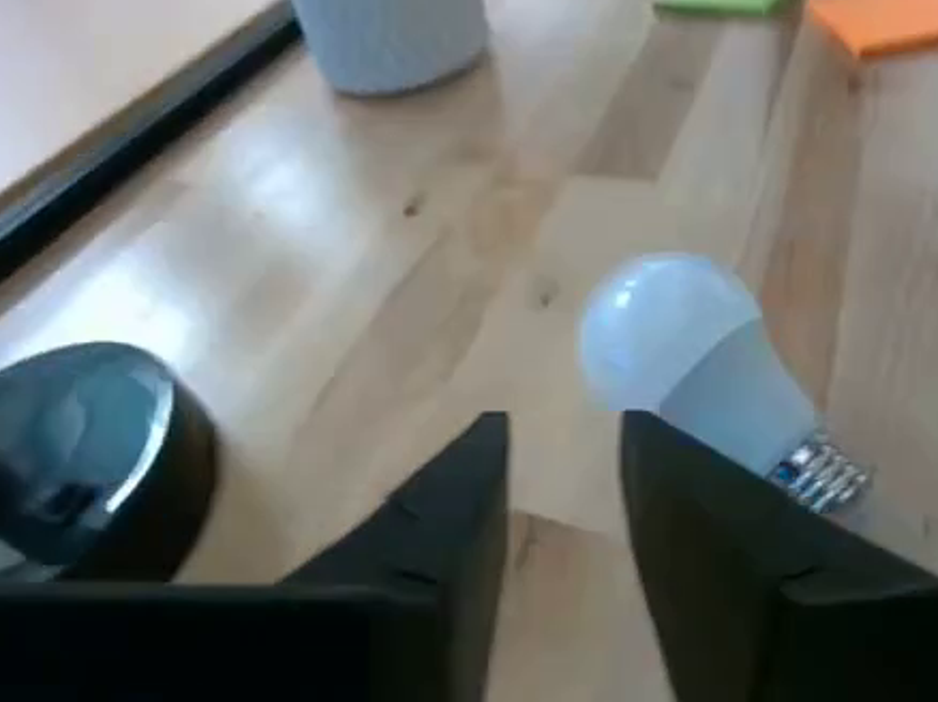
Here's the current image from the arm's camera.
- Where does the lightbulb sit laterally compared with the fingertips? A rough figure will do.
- Laterally, the lightbulb lies away from the gripper tips by 3 cm right.
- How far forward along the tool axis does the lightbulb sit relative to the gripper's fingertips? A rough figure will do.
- Along the gripper's pointing direction, the lightbulb lies ahead of the fingertips by 8 cm.
